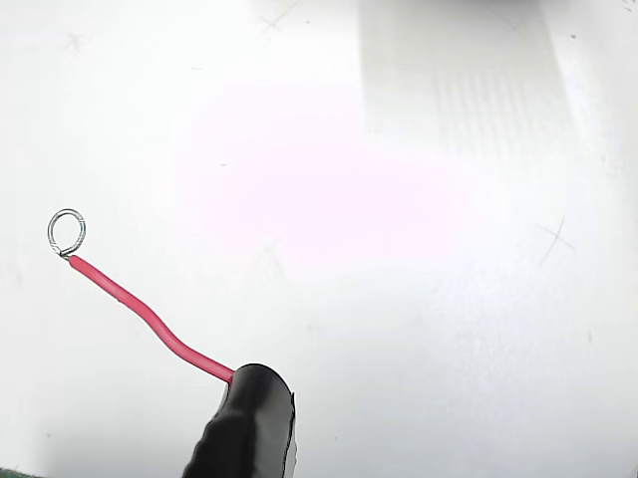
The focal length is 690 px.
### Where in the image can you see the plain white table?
[449, 300]

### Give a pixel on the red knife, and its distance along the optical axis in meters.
I don't see a red knife.

